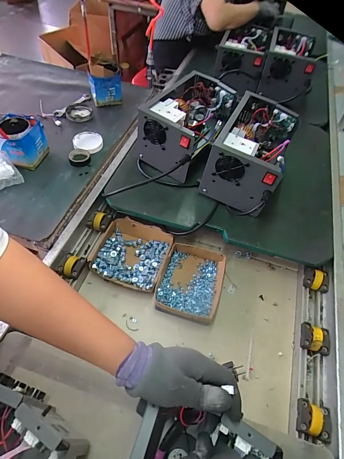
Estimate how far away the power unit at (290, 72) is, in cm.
109.3
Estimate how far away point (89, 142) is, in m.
0.863
